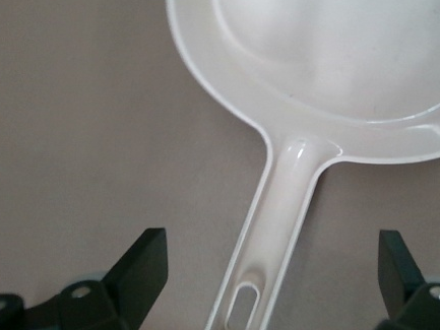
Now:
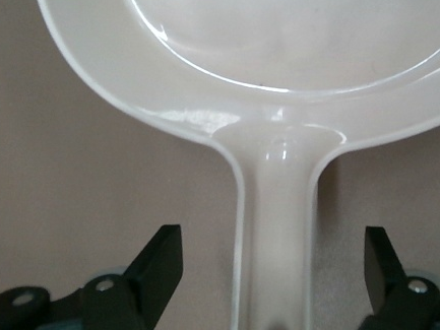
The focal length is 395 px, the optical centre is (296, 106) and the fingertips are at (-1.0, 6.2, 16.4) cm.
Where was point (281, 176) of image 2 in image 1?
[294, 165]
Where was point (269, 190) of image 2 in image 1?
[282, 171]
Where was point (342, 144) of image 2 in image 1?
[340, 156]
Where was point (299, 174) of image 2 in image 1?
[306, 167]
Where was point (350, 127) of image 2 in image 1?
[348, 145]
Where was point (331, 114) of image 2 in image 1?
[337, 132]
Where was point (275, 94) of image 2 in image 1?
[299, 106]
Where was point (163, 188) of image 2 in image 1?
[190, 147]
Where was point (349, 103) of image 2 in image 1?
[351, 128]
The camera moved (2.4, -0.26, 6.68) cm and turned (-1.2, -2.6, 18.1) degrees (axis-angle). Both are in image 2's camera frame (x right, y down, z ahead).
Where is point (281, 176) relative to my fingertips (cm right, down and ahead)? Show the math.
Same point in image 1: (294, 165)
Lens distortion: small
Corrected for the turn = (294, 165) rotated by (1.2, 2.6, -18.1) degrees = (329, 152)
Shift in x = 329 − 281 = 48 px
Pixels from centre = 329 − 296 = 33 px
Depth = (focal length × move right − pixels from centre × move ahead) ÷ shift = (395 × 2.4 − 33 × 6.68) ÷ 48 = (948 − 220.44) ÷ 48 = 727.56 ÷ 48 = 15.2 cm
Right of the camera = (x − centre x) × depth ÷ focal length = (281 − 296) × 15.2 ÷ 395 = -0.6 cm
Down from the camera = (y − centre y) × depth ÷ focal length = (176 − 106) × 15.2 ÷ 395 = 2.7 cm
Offset = (right, down, depth) − fingertips = (-0.6, 2.7, 15.2) − (-1.0, 6.2, 16.4) = (0.4, -3.5, -1.2) cm
Would the fingertips close on that exact spot? no
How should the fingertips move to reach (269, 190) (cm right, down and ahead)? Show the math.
Same point in image 1: (282, 171)
Lens distortion: small
Corrected for the turn = (282, 171) rotated by (1.2, 2.6, -18.1) degrees = (319, 161)
Shift in x = 319 − 269 = 50 px
Pixels from centre = 319 − 296 = 23 px
Depth = (focal length × move right − pixels from centre × move ahead) ÷ shift = (395 × 2.4 − 23 × 6.68) ÷ 50 = (948 − 153.64) ÷ 50 = 794.36 ÷ 50 = 15.9 cm
Right of the camera = (x − centre x) × depth ÷ focal length = (269 − 296) × 15.9 ÷ 395 = -1.1 cm
Down from the camera = (y − centre y) × depth ÷ focal length = (190 − 106) × 15.9 ÷ 395 = 3.4 cm
Offset = (right, down, depth) − fingertips = (-1.1, 3.4, 15.9) − (-1.0, 6.2, 16.4) = (-0.1, -2.8, -0.5) cm
Would the fingertips close on that exact spot? no
